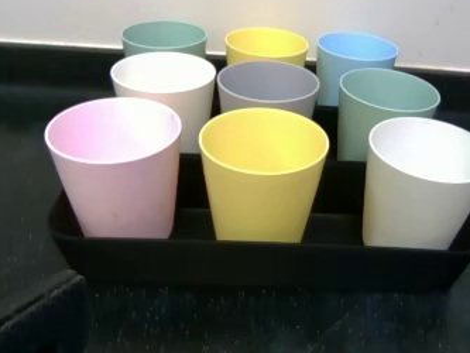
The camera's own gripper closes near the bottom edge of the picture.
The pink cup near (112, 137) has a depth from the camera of 287 mm.
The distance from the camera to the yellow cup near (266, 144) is 296 mm.
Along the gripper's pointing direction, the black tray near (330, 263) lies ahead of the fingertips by 146 mm.
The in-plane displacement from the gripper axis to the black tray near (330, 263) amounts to 19 mm to the right and 96 mm down.
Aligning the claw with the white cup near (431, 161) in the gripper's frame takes 84 mm to the right and 56 mm down.
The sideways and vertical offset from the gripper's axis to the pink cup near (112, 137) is 119 mm to the left and 37 mm down.
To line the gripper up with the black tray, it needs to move 19 mm to the right.
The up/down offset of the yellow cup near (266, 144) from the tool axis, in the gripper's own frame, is 45 mm down.
